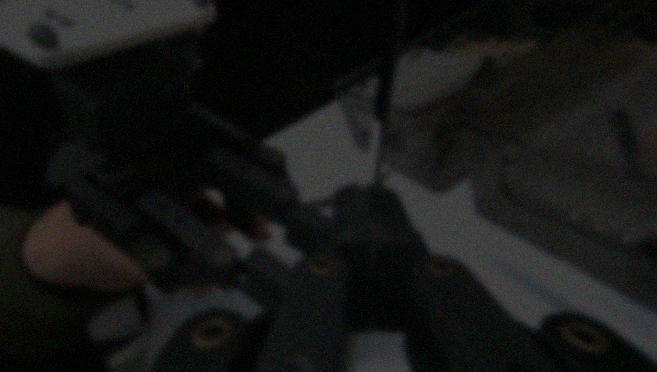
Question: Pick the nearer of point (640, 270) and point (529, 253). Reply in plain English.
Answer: Point (640, 270) is closer.

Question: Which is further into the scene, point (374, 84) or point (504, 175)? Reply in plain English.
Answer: Point (374, 84) is the farther one.

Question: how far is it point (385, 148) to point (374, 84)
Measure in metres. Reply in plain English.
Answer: It's about 0.104 m.

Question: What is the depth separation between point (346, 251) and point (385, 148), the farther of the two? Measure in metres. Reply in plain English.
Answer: Depth difference is 0.243 m.

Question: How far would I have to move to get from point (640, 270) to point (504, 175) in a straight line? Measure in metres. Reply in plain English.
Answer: They're about 0.076 m apart.

